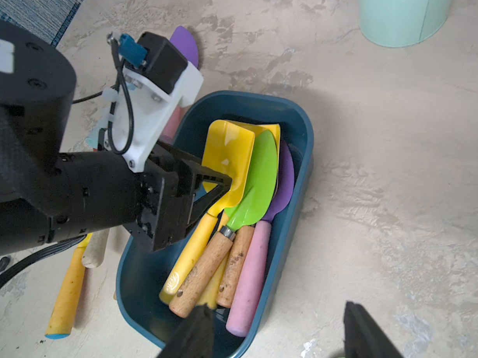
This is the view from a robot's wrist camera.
Q: Pushing a blind up over this picture from the bottom, which disappears first: the yellow handle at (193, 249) or the shovel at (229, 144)?
A: The yellow handle.
Q: If the dark teal storage box at (144, 270) were pushed a little toward the left edge of the frame, would it get farther from the centre?
A: Yes.
